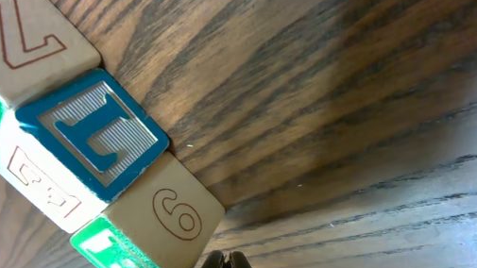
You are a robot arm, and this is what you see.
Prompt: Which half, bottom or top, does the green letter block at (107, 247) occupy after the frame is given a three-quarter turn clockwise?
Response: bottom

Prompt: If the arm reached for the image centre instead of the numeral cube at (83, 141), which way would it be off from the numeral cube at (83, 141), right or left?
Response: right

